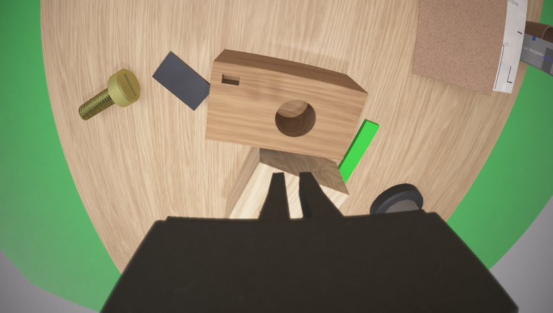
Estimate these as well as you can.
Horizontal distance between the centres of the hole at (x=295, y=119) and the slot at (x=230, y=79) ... 6 cm
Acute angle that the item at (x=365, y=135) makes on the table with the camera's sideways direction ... 70 degrees
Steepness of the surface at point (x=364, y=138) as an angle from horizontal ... 0 degrees
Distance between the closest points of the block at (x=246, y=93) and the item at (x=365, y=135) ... 4 cm
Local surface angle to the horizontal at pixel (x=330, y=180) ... 90 degrees
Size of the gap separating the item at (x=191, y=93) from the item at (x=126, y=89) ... 2 cm
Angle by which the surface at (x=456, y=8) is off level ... 37 degrees
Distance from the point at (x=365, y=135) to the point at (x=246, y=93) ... 16 cm
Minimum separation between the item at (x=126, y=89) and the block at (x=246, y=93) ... 8 cm
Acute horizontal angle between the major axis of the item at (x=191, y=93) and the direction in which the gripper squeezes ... 46 degrees
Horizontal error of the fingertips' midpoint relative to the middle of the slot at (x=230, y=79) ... 5 cm
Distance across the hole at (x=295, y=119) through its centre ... 3 cm
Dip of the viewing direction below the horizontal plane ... 56 degrees
